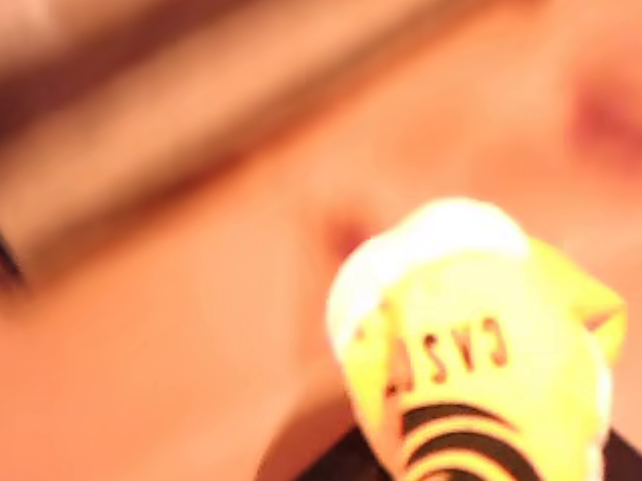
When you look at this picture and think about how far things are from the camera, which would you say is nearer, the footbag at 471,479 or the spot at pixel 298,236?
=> the footbag at 471,479
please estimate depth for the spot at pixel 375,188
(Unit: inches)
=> 7.8 in
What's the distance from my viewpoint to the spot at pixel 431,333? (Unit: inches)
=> 3.6 in
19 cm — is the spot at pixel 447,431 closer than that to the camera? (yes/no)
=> yes
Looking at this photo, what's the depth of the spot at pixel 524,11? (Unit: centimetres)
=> 22.3 cm
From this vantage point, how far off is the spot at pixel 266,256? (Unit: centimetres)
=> 19.3 cm
